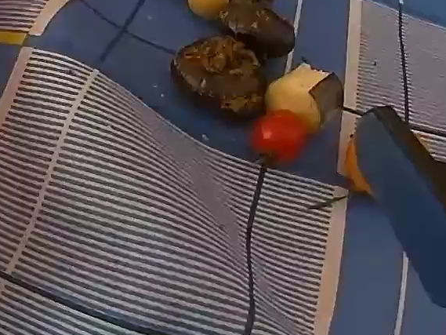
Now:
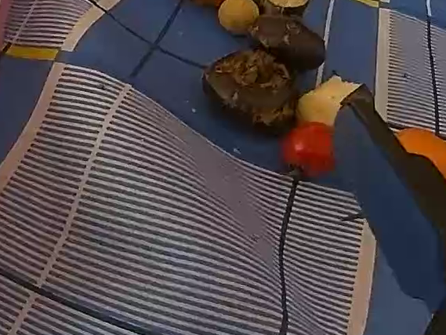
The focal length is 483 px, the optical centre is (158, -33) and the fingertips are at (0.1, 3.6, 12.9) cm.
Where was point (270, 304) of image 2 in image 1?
[237, 293]
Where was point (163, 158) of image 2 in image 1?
[130, 144]
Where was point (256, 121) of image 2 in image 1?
[224, 108]
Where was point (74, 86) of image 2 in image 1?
[42, 71]
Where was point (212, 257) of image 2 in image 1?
[179, 245]
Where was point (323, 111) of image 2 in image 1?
[291, 99]
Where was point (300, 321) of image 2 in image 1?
[267, 310]
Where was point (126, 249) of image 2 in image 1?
[93, 237]
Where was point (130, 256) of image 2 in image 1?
[97, 243]
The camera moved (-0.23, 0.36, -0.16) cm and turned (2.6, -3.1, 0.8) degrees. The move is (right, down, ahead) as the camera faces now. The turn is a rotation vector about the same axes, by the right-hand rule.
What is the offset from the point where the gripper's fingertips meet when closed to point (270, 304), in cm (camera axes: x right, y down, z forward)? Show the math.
In image 1: (237, 293)
Lens distortion: too large to triangulate
Depth ≈ 13.8 cm
Right of the camera ≈ 4.0 cm
Down from the camera ≈ 12.0 cm
Offset = (right, down, depth) − fingertips = (4.0, 12.0, 13.8) − (0.1, 3.6, 12.9) = (3.9, 8.4, 0.9) cm
Between the fingers? no
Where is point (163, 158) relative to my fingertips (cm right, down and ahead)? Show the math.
In image 1: (130, 144)
Lens distortion: too large to triangulate
Depth ≈ 19.0 cm
Right of the camera ≈ 0.2 cm
Down from the camera ≈ 7.9 cm
Offset = (right, down, depth) − fingertips = (0.2, 7.9, 19.0) − (0.1, 3.6, 12.9) = (0.1, 4.3, 6.1) cm
Between the fingers? no
